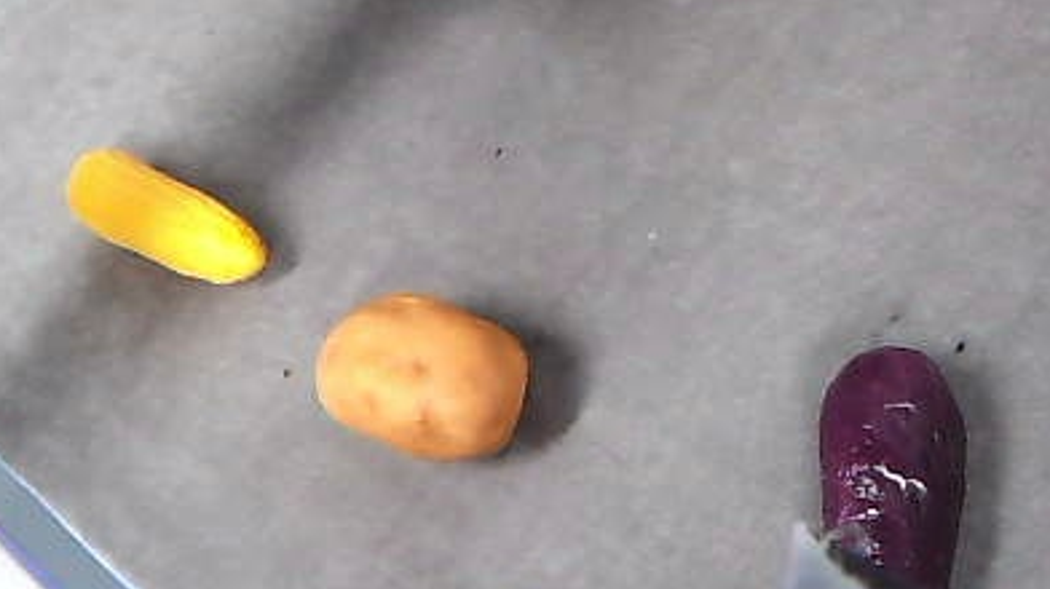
Q1. I'm curious, is the yellow vegetable located at (140, 207) wider than 1.9 centimeters? Yes or no?
A1. Yes.

Q2. Moving the yellow vegetable located at (140, 207) horizontally to reach the eggplant located at (890, 435): right or left?
A2. Right.

Q3. To head to the yellow vegetable located at (140, 207), should the eggplant located at (890, 435) move down or up in the image?
A3. Up.

Q4. The eggplant located at (890, 435) is fixed. To meet it, should the yellow vegetable located at (140, 207) go farther from the camera or closer to the camera? Reply with one of those two words.
A4. Closer.

